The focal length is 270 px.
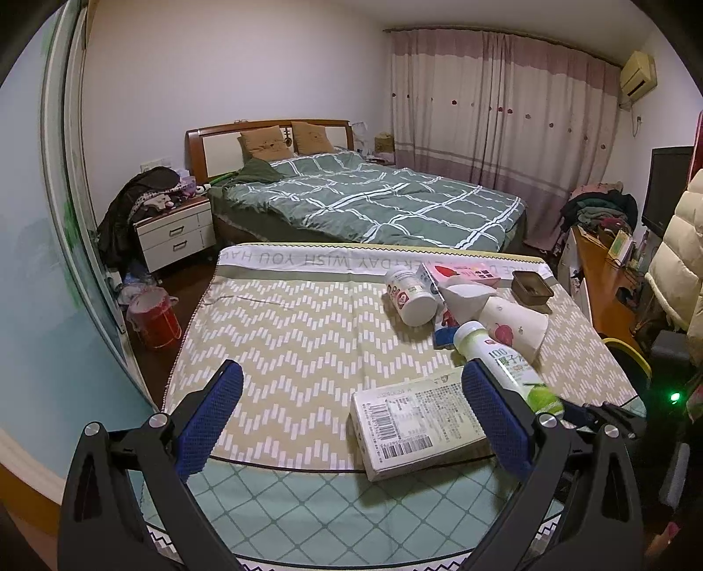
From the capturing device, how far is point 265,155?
1958mm

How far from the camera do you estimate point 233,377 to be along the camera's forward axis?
0.329 ft

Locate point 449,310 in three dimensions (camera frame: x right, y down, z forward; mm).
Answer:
(123, 26, 315)

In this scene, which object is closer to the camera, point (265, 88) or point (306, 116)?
point (265, 88)

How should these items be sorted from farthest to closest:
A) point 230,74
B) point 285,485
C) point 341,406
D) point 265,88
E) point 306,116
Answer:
point 306,116 > point 265,88 > point 230,74 > point 341,406 > point 285,485

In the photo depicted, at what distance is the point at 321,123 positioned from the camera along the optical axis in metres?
2.499

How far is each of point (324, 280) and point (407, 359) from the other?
18.0 cm

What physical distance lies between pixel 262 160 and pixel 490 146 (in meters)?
2.400

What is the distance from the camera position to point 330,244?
45.4 cm

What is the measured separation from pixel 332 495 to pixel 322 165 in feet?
7.757

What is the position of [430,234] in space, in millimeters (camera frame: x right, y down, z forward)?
(317, -214, 1013)

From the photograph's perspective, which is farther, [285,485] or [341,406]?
[341,406]

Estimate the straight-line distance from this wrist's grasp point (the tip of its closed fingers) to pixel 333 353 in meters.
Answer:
0.163

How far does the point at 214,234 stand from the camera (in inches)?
70.32

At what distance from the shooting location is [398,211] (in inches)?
49.21

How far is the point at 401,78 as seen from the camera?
2.669 meters

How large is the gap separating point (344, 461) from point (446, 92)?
353.0 centimetres

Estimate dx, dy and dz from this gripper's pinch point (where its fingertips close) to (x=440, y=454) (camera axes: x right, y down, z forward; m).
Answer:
(0.068, 0.088, 0.035)

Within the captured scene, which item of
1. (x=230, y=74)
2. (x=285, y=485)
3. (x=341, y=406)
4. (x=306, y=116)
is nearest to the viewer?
(x=285, y=485)

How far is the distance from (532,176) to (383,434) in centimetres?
312.6

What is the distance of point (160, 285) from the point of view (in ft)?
5.136

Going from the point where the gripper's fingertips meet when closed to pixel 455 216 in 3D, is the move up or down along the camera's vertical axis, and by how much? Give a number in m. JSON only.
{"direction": "up", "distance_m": 0.400}

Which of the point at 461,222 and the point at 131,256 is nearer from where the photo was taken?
the point at 461,222

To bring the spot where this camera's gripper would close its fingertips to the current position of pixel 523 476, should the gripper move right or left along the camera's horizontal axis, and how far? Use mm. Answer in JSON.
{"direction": "right", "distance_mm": 49}

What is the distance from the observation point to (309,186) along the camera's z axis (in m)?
1.588

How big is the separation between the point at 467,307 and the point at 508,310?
0.170 ft

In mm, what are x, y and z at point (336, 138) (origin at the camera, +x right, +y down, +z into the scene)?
(-145, -1687, 2691)
